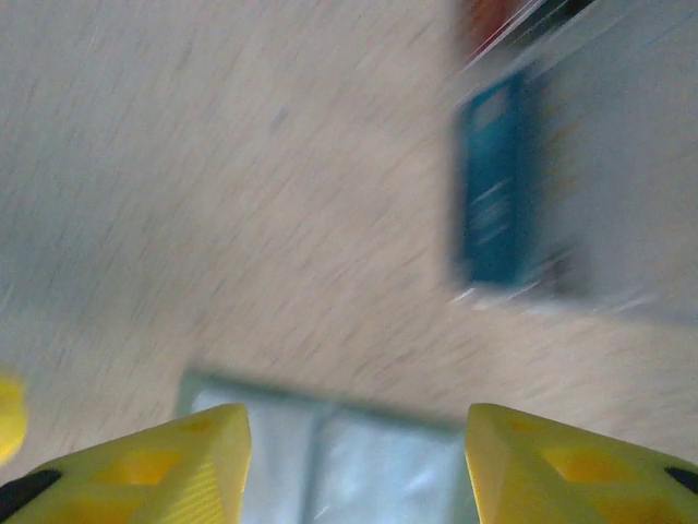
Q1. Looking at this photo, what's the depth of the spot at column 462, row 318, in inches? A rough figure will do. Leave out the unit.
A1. 8

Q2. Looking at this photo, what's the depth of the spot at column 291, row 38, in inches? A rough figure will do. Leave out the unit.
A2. 9

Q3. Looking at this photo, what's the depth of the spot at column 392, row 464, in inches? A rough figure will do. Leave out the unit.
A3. 8

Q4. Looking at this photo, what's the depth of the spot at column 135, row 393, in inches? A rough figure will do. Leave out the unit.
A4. 9

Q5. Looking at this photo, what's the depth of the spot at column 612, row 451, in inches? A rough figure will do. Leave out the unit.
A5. 3

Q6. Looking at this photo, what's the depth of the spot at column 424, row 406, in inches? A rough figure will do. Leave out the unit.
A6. 8

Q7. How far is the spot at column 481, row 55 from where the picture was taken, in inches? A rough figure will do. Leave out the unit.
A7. 8

